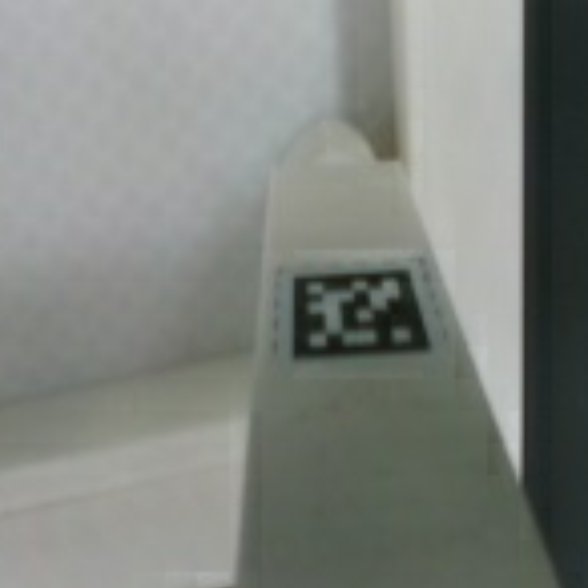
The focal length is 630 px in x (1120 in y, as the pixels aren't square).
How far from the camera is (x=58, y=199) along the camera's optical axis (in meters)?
0.18

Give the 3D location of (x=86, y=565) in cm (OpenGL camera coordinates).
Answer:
(-5.4, -4.0, -17.0)

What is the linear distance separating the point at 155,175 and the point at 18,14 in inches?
1.60

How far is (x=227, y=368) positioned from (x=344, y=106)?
0.05 meters

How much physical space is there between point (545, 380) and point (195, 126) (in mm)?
112

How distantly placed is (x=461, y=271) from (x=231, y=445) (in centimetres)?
6.3

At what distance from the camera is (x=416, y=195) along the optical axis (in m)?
0.15

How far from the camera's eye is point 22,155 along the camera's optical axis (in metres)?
0.18

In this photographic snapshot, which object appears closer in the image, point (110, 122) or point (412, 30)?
point (412, 30)

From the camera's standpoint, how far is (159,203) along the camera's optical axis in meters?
0.18

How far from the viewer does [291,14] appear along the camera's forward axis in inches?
6.69

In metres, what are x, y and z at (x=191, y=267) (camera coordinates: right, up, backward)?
(-0.029, 0.004, -0.183)

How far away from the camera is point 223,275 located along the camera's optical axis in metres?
0.18

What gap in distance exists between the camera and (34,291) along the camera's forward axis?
18.4 centimetres

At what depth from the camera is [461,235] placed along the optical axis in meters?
0.15

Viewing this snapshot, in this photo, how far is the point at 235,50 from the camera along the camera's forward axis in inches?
6.77

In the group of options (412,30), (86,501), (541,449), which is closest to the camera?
(412,30)

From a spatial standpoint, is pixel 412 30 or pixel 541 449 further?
pixel 541 449

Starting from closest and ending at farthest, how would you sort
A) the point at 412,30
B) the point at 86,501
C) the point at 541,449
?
1. the point at 412,30
2. the point at 86,501
3. the point at 541,449

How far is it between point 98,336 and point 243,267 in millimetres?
43

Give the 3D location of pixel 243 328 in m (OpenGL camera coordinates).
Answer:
(-0.015, -0.006, -0.186)

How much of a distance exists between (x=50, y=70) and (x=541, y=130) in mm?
134
